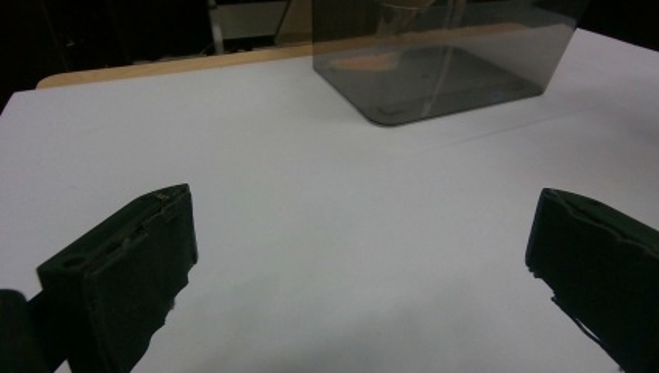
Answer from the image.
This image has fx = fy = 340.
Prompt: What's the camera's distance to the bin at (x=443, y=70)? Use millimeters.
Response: 287 millimeters

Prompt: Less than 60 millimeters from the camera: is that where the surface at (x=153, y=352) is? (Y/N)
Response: N

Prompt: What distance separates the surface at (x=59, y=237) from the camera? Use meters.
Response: 0.196 meters

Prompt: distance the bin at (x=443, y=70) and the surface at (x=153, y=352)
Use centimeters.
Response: 28.2 centimeters

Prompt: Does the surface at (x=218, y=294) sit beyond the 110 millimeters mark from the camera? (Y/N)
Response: Y

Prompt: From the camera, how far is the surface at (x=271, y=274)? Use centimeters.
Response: 18.3 centimeters

